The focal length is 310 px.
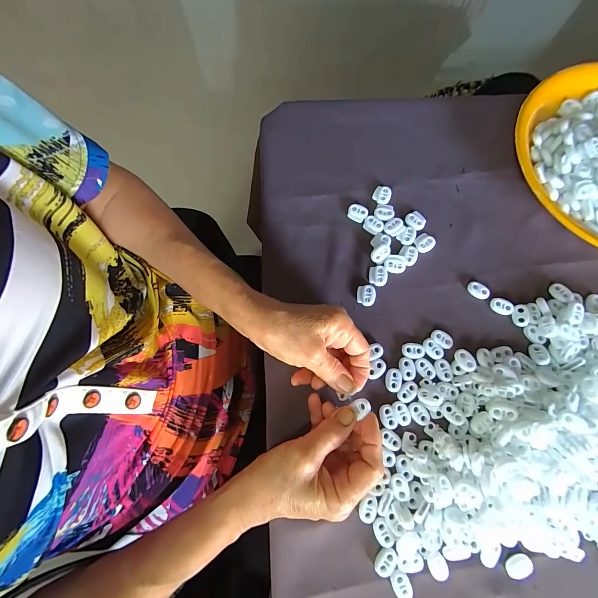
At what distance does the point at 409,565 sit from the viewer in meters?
0.264

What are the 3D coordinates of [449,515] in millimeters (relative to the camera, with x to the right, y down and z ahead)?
(129, 185, 265)

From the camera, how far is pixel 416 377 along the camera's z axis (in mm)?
303

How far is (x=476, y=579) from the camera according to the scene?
0.264 meters

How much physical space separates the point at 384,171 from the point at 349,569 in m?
0.401

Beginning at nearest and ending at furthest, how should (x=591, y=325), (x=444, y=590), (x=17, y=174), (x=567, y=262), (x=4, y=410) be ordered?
(x=4, y=410) < (x=17, y=174) < (x=444, y=590) < (x=591, y=325) < (x=567, y=262)

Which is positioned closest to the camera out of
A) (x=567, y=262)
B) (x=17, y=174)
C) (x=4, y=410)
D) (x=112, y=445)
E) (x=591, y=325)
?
(x=4, y=410)

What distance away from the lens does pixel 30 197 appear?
0.639ft

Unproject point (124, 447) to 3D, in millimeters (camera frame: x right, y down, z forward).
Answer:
(-128, 108, 226)

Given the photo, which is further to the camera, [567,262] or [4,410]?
[567,262]

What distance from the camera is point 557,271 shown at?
0.338m

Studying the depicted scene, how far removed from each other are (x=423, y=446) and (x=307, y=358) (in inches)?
5.87

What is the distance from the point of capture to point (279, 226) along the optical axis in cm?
34.2

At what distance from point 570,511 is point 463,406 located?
0.378ft

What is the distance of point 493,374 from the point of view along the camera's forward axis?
11.64 inches

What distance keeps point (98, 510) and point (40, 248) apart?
19.1 centimetres

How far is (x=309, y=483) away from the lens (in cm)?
22.4

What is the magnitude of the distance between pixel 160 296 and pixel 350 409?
19.1cm

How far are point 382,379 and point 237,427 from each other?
179mm

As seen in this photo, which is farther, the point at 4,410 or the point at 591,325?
the point at 591,325

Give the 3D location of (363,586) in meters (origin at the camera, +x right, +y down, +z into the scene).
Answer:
(0.056, 0.246, 0.265)

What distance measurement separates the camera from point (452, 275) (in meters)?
0.334

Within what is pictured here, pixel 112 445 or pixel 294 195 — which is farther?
pixel 294 195
